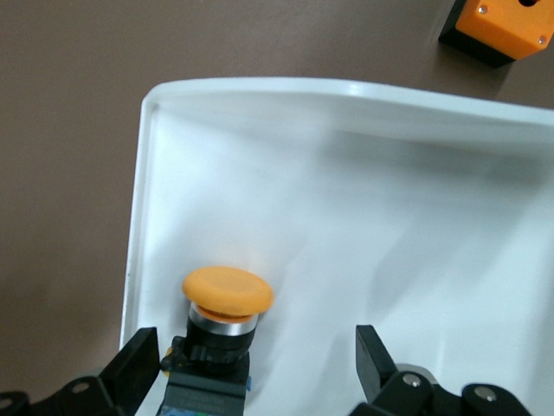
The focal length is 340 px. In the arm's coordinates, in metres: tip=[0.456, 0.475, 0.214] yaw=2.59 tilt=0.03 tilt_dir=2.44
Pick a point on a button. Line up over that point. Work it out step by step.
Button: pixel (222, 333)
Going straight down, the gripper lands at: (256, 331)
Offset right in the picture: about -0.014 m
Offset up in the picture: about 0.008 m
Picture right, in the arm's axes = (cos(yaw), sin(yaw)) = (cos(2.59), sin(2.59)) = (-0.852, 0.524)
Picture up, in the arm's axes = (-sin(yaw), cos(yaw)) = (-0.524, -0.852)
Move = offset right * picture right + offset up * picture up = -0.014 * (-0.852, 0.524) + 0.008 * (-0.524, -0.852) = (0.008, -0.014) m
Target = tip + move = (0.456, 0.475) + (0.008, -0.014) = (0.464, 0.461) m
Length of the move = sqrt(0.008^2 + (-0.014)^2) = 0.016 m
Lined up before the move (within 0.02 m)? 0.016 < 0.02, so yes
